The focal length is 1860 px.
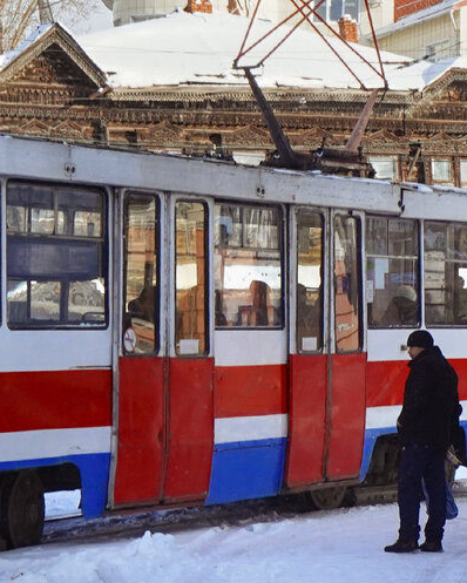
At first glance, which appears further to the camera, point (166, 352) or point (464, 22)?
point (464, 22)

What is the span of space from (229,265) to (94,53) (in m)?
32.5

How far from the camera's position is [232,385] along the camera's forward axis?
1532 cm

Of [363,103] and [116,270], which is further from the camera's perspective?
[363,103]

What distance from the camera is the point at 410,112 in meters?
46.3

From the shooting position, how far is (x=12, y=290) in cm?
1297

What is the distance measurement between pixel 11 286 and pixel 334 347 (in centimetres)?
455

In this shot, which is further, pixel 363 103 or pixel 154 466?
pixel 363 103

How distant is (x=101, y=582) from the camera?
11.2m

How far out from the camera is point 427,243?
18063mm

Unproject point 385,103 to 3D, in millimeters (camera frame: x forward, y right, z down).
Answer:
(46125, 3778, -4672)

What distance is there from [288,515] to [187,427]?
8.47 feet

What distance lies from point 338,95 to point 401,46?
25682 mm

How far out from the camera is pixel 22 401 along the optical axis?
1304 cm

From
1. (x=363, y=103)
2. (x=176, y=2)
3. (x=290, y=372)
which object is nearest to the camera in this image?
(x=290, y=372)

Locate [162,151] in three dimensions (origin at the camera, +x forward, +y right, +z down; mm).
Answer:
(14930, -568, -1118)

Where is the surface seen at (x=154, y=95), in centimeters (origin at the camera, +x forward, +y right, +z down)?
(4391, -187, -462)

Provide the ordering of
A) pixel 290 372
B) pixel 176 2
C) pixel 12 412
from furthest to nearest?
1. pixel 176 2
2. pixel 290 372
3. pixel 12 412

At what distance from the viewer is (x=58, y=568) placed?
1128 cm

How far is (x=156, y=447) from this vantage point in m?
14.4

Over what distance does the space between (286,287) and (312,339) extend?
616 mm

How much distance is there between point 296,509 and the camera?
17.6m

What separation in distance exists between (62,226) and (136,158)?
1042 mm
